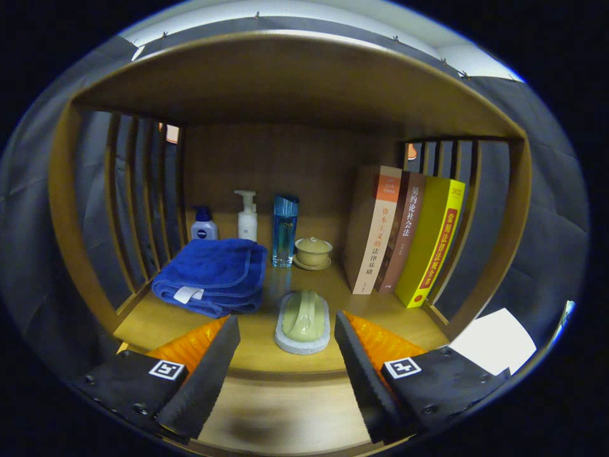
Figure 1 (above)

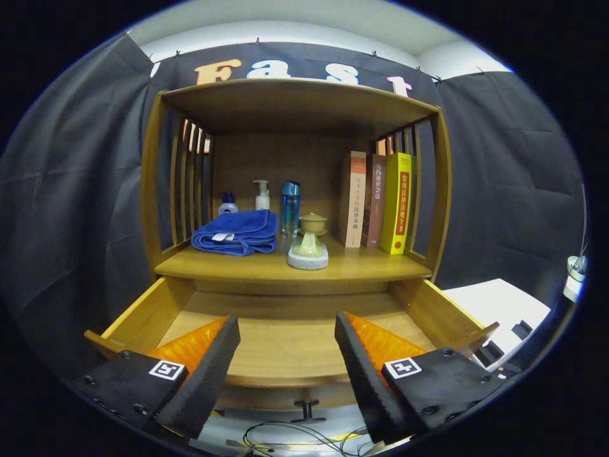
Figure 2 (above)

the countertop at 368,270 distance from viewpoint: 38 cm
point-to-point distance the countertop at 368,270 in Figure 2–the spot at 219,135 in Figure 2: 64 cm
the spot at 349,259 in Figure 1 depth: 46 cm
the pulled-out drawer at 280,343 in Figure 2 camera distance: 31 cm
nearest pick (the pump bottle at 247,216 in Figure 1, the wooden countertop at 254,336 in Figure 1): the wooden countertop
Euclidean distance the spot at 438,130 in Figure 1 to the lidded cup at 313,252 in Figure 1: 38 cm
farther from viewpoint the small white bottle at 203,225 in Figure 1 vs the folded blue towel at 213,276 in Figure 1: the small white bottle
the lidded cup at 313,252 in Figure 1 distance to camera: 44 cm
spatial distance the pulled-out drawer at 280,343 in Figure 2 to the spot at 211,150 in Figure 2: 63 cm
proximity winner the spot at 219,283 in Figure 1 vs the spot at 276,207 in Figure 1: the spot at 219,283 in Figure 1
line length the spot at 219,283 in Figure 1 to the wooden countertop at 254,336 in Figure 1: 11 cm
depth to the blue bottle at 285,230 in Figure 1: 44 cm
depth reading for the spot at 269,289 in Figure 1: 38 cm
